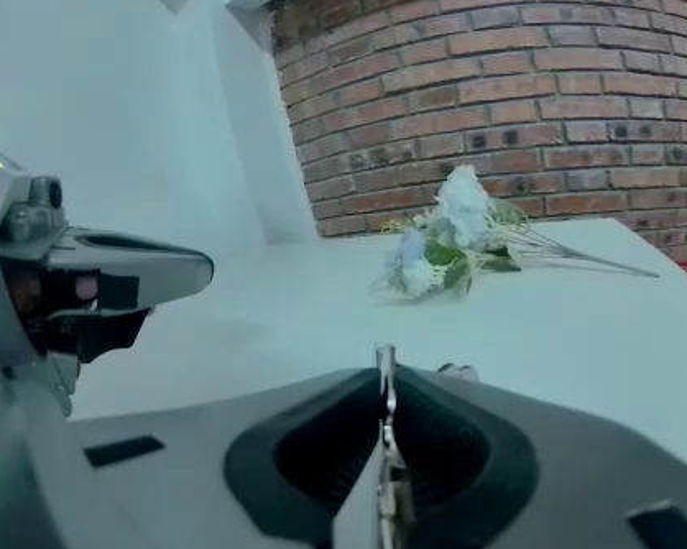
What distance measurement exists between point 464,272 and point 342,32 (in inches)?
26.71

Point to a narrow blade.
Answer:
(387, 485)

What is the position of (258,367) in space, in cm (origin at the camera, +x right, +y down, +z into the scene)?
(-8.4, 9.1, 23.9)

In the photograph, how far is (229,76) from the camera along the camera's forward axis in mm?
484

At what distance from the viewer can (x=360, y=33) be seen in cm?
45.7

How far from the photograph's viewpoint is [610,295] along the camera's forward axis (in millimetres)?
161

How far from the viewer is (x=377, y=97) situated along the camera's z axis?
0.53 meters

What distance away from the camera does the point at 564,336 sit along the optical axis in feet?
0.51

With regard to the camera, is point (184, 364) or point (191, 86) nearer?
point (184, 364)

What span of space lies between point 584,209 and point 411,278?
23.03 inches

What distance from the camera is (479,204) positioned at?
217 mm

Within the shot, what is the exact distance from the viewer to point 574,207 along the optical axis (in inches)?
17.41

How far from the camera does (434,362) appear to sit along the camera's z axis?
185mm

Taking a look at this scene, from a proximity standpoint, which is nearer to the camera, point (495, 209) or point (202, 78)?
point (495, 209)

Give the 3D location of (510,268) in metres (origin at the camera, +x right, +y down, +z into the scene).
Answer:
(0.197, -0.003, 0.255)

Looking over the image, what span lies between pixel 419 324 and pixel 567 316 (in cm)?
13.9

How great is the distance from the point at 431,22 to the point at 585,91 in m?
0.40

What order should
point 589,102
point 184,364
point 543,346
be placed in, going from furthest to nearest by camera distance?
1. point 589,102
2. point 184,364
3. point 543,346
